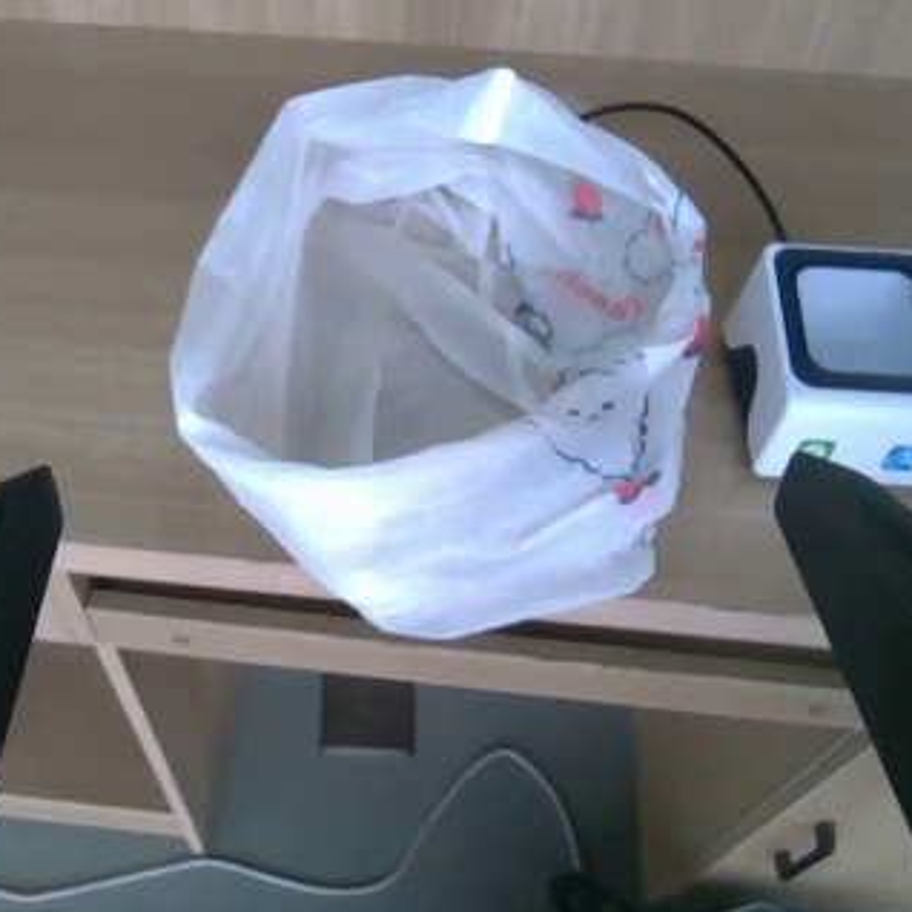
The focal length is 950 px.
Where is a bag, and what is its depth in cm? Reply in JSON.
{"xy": [445, 325], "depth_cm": 54.2}
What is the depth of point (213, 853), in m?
1.077
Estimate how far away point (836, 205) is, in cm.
62.4
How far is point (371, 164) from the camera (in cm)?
55.6
